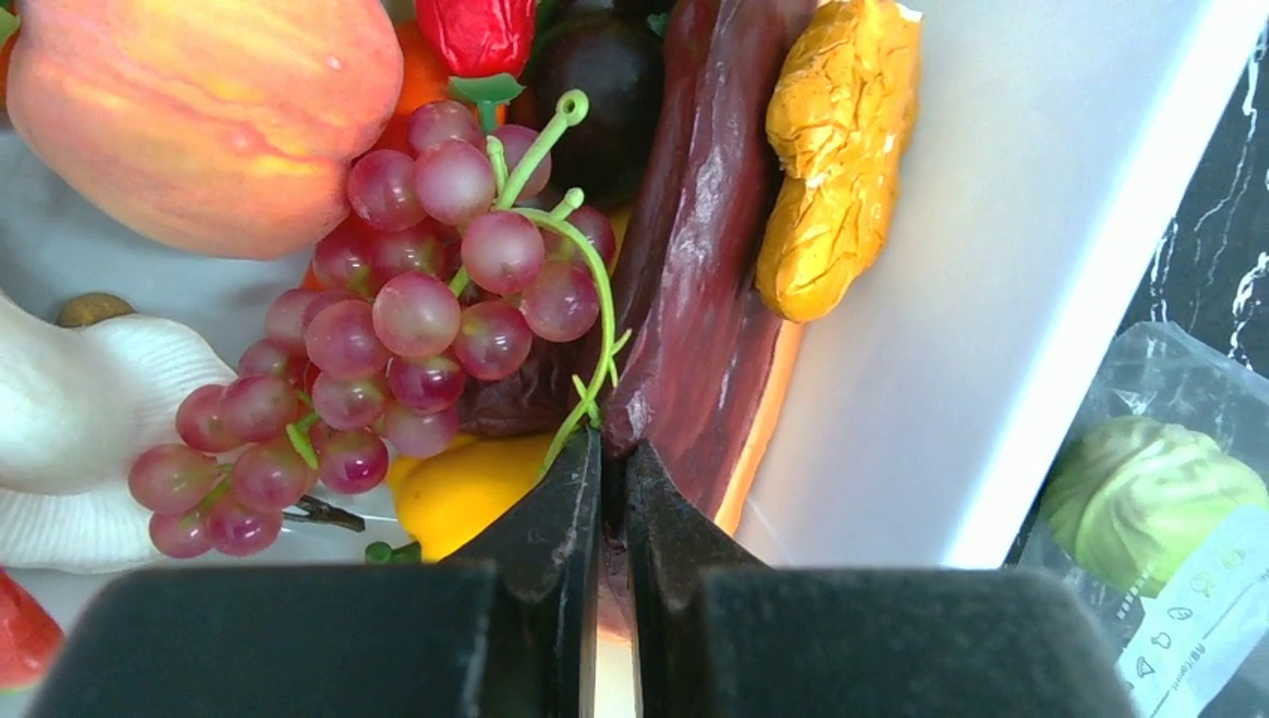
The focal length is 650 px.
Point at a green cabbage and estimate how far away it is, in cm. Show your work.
Position in the image: (1148, 485)
Edge pixels: (1069, 553), (1212, 442)
Size in the image = √((1212 - 1069)² + (553 - 442)²) = 181 px
Real size ≈ 8.9 cm
Depth = focal length · real size / size in the image = 650 · 8.9 / 181 = 32.0 cm
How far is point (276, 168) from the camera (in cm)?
13.6
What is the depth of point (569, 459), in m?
0.12
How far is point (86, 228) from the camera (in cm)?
17.8
